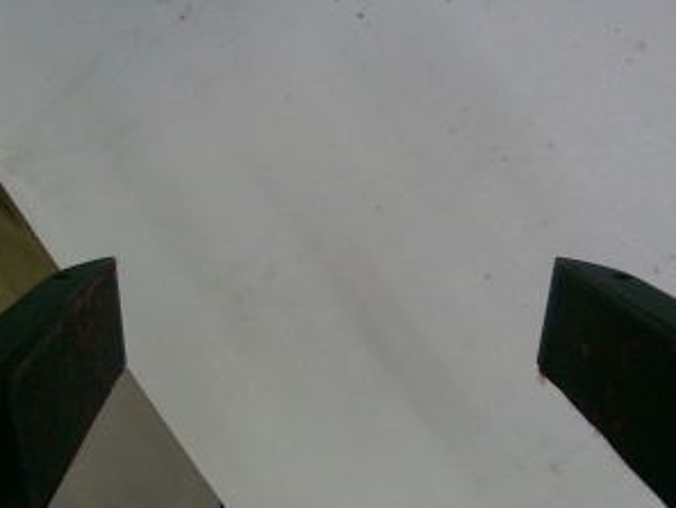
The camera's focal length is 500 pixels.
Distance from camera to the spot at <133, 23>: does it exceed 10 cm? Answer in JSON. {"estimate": true}
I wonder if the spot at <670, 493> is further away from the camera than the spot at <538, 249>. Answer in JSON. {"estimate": false}
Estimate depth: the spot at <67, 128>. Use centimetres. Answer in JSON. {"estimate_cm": 25.4}
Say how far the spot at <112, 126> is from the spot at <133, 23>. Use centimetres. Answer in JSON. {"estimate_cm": 5.5}
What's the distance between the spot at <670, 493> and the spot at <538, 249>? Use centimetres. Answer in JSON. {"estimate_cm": 19.9}
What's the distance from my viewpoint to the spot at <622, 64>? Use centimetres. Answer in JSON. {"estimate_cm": 25.9}
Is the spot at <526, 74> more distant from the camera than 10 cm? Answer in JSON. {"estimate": true}
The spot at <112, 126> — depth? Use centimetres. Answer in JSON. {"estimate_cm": 25.4}
